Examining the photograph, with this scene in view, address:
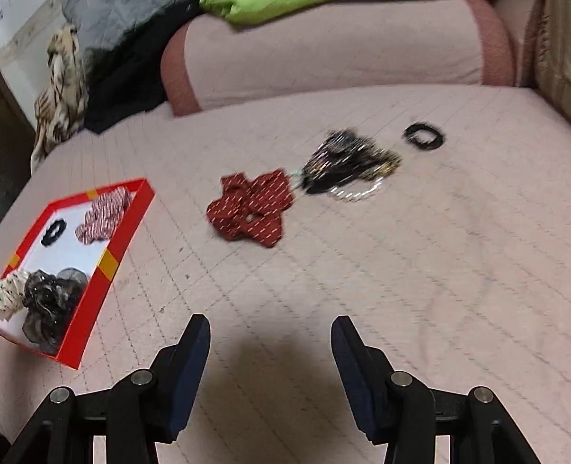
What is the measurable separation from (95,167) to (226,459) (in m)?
0.597

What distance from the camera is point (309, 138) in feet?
1.266

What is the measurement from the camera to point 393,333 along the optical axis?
194mm

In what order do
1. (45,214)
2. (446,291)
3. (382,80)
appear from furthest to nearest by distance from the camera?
1. (382,80)
2. (45,214)
3. (446,291)

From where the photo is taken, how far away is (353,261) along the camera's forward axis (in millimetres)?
246

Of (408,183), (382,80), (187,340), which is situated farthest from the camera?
(382,80)

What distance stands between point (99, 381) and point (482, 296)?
342 millimetres

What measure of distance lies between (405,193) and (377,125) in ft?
0.476

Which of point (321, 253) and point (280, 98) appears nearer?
point (321, 253)

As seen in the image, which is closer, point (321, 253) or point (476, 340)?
point (476, 340)

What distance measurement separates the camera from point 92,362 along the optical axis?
0.215 metres

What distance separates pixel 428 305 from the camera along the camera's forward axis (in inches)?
7.92

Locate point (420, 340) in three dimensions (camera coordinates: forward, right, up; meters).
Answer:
(0.185, 0.099, -0.077)

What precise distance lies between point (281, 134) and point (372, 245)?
23.7 centimetres

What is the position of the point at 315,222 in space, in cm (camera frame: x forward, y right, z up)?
(28.6, 3.0, 0.9)

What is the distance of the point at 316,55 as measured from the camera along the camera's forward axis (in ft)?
1.602

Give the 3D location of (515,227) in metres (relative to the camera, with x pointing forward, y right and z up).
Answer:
(0.222, 0.229, 0.008)

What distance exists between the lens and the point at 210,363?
204mm

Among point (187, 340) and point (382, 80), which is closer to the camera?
point (187, 340)

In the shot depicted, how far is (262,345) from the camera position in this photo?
0.686 feet

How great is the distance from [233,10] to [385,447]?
2.156 feet

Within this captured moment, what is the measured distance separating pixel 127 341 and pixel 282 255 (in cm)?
16.9

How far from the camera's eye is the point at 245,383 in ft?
0.620
